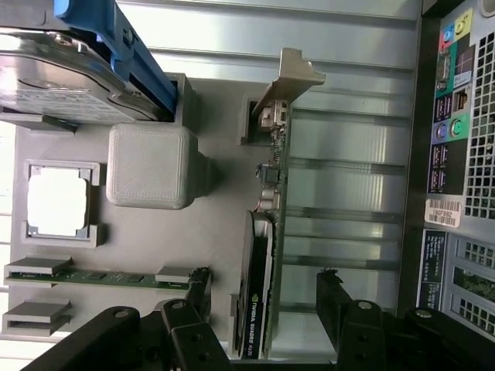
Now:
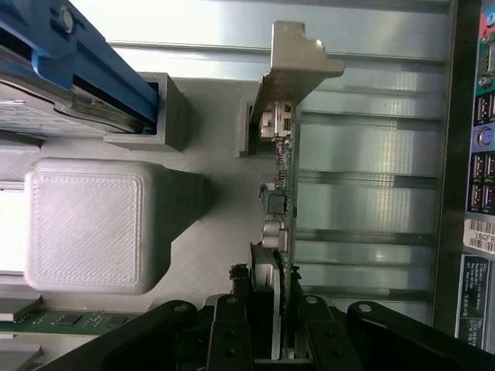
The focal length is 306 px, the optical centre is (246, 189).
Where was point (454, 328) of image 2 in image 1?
[416, 291]
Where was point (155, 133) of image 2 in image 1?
[173, 121]
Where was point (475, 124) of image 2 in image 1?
[434, 121]
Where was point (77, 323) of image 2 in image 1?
[103, 278]
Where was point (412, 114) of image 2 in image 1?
[385, 112]
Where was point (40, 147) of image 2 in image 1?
[74, 132]
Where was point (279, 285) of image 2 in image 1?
[272, 235]
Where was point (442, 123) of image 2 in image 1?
[409, 120]
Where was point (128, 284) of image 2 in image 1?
[172, 200]
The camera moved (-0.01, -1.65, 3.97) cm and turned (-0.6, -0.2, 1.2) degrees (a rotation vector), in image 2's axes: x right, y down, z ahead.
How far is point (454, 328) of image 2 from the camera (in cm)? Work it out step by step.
Match in image 1: (416, 291)
Lens distortion: small
Without the rotation = (416, 291) rotated by (0.6, 0.2, -1.2) degrees = (419, 284)
Shift in y = 284 − 328 = -44 px
Pixels from centre = 284 − 189 = 95 px
Depth = (focal length × move down − pixels from centre × move ahead) ÷ shift = (306 × (-1.65) − 95 × 3.97) ÷ (-44) = (-504.9 − 377.15) ÷ (-44) = -882.05 ÷ (-44) = 20.0 cm
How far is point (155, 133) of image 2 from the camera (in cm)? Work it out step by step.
Match in image 1: (173, 121)
Lens distortion: small
Without the rotation = (173, 121) rotated by (0.6, 0.2, -1.2) degrees = (173, 119)
Shift in x = 173 − 155 = 18 px
Pixels from centre = 173 − 246 = -73 px
Depth = (focal length × move right − pixels from centre × move ahead) ÷ shift = (306 × (-0.01) − (-73) × 3.97) ÷ 18 = (-3.06 − (-289.81)) ÷ 18 = 286.75 ÷ 18 = 15.9 cm
